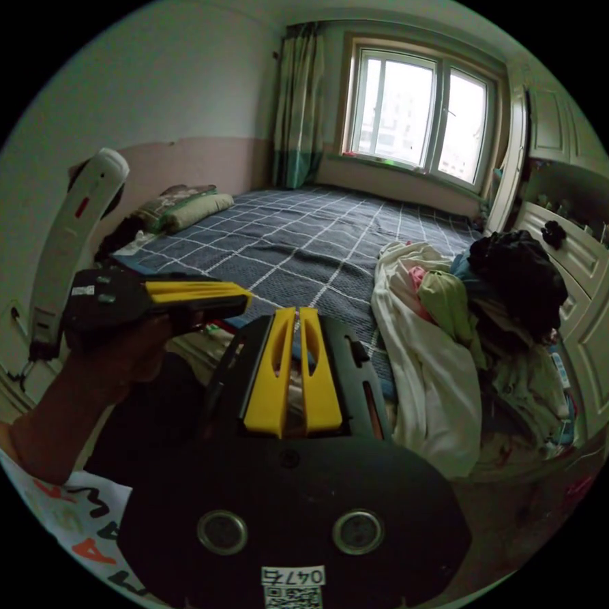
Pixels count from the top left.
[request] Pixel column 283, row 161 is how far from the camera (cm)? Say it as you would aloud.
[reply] one hundred fifty-nine centimetres
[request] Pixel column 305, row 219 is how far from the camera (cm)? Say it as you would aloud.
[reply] ninety-nine centimetres
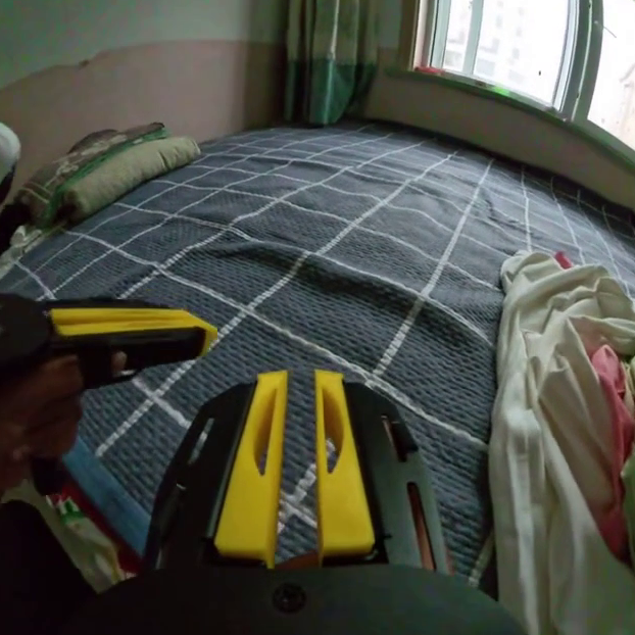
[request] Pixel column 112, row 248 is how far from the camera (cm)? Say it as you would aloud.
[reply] forty-eight centimetres
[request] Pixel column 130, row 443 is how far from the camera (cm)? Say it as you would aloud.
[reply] twenty-two centimetres
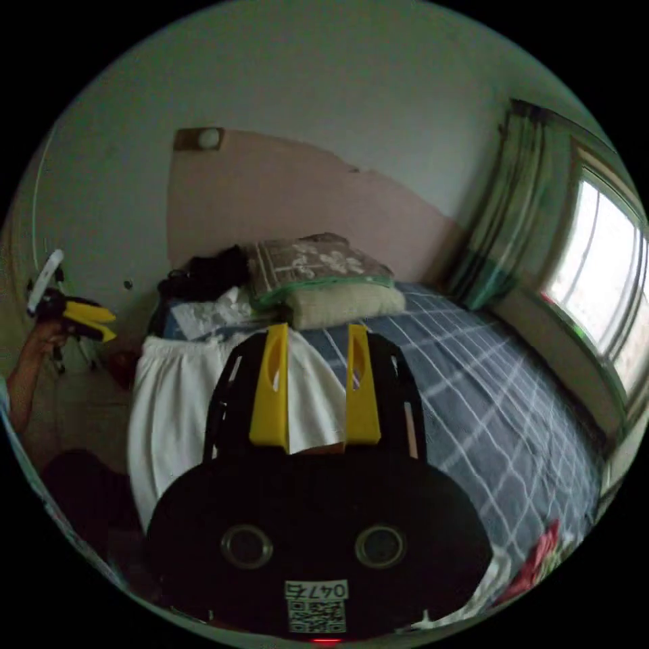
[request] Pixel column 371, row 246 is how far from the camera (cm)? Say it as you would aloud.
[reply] ninety-one centimetres
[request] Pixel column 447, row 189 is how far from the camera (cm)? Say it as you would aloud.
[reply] seventy-nine centimetres
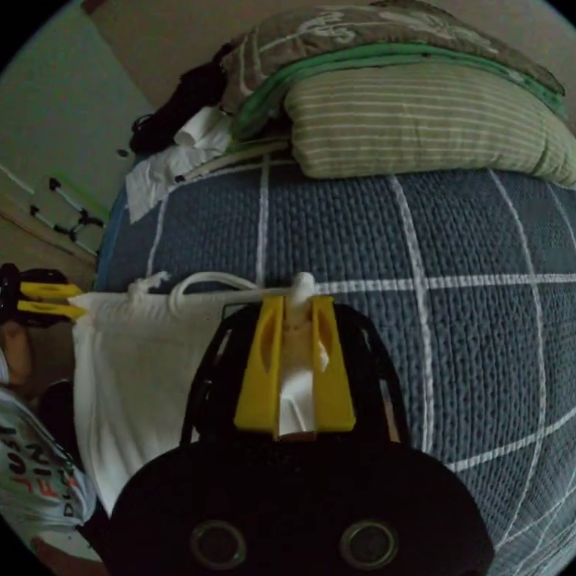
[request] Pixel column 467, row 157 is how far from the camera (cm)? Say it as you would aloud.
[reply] fourteen centimetres
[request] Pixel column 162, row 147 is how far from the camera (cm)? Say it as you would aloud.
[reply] twenty-seven centimetres
